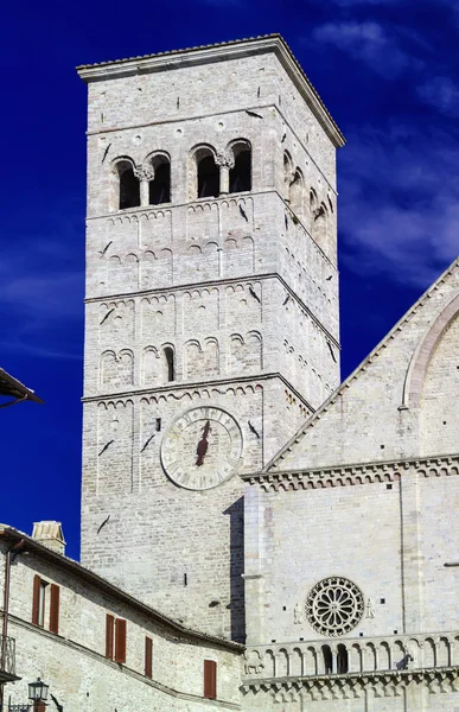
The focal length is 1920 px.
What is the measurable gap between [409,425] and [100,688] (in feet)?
37.6

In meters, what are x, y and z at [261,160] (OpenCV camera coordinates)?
(0.95, -5.81, 57.25)

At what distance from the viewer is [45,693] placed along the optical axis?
36.1m

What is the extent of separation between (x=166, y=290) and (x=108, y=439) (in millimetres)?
4788

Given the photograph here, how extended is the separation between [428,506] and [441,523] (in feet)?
1.96

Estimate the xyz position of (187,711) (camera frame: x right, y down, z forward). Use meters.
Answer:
(-1.03, 8.80, 47.62)

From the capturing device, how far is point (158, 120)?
194ft

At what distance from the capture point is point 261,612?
162 feet

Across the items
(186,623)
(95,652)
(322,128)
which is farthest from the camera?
(322,128)

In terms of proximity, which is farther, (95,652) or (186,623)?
(186,623)

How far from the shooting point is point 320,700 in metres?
48.1

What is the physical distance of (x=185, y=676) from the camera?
48.0m

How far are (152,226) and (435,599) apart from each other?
15.8 meters

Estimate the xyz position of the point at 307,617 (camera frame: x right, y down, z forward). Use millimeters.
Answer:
(2005, 6699, 49219)

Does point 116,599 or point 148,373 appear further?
point 148,373

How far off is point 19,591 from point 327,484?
37.9 feet

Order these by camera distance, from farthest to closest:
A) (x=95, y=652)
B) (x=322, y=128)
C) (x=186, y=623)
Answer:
(x=322, y=128)
(x=186, y=623)
(x=95, y=652)

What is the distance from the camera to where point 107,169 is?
59156mm

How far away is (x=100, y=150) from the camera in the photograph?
59.5m

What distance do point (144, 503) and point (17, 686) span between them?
576 inches

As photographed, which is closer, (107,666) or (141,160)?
(107,666)

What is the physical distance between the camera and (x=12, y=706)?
129 feet

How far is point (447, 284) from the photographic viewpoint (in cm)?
5134
